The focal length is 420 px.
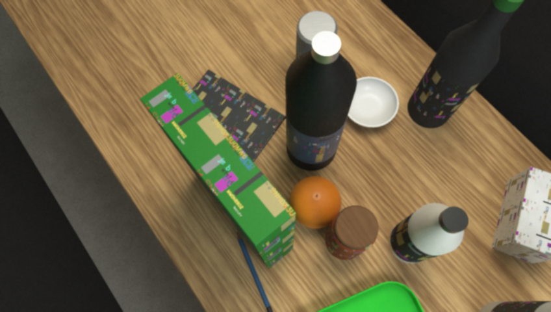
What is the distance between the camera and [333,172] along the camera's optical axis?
718 mm

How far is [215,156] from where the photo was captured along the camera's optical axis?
1.394 ft

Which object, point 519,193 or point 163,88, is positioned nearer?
point 163,88

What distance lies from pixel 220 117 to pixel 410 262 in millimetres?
399

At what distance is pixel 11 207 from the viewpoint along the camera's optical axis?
113.9 centimetres

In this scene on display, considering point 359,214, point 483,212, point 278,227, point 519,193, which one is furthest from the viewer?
point 483,212

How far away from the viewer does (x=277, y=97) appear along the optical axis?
768mm

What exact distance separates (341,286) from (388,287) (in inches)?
2.83

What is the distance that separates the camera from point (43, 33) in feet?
2.724

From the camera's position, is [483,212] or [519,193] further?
[483,212]

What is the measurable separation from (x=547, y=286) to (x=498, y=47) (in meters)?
0.380

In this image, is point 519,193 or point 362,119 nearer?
point 519,193

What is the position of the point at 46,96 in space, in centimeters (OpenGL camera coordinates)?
(-89.8, 23.3, -164.5)

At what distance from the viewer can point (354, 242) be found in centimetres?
54.5

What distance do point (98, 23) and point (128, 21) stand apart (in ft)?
0.197

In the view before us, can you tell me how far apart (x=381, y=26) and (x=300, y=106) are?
40.3 centimetres

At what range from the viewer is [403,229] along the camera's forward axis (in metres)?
0.589

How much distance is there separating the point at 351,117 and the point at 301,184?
0.162 meters

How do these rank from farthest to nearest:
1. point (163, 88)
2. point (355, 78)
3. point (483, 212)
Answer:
point (483, 212) > point (355, 78) > point (163, 88)

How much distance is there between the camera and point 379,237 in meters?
0.680

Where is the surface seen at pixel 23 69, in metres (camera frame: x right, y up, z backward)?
(-1.016, 0.346, -1.688)

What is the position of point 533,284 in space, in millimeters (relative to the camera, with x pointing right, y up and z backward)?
(400, -199, -649)

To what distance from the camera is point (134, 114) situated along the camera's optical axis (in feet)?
2.511
